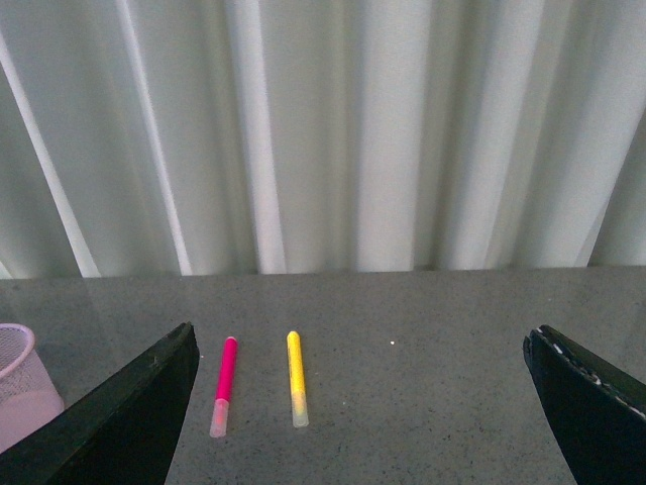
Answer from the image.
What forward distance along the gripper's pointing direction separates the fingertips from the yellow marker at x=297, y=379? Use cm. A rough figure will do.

Around 24 cm forward.

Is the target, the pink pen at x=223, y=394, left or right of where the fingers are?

I'd say left.

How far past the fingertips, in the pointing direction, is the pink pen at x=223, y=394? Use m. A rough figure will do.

Looks like 0.22 m.

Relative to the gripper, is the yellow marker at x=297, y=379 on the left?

yes

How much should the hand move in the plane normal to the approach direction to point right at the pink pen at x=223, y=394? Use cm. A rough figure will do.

The gripper should go 12 cm left and 29 cm down.

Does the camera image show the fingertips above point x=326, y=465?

Yes.

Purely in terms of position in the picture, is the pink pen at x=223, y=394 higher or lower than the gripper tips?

The pink pen at x=223, y=394 is lower in the picture.

